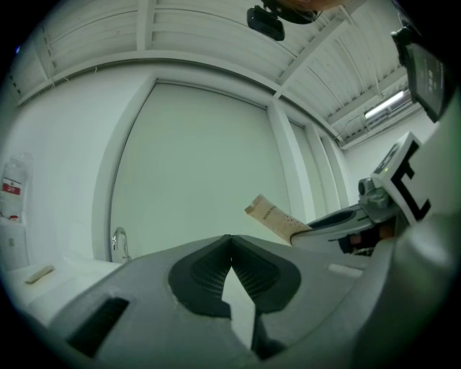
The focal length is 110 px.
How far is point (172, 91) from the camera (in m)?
0.888
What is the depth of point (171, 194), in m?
0.665
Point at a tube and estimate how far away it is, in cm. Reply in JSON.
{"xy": [277, 218], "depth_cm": 15.8}
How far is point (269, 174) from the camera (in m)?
1.065
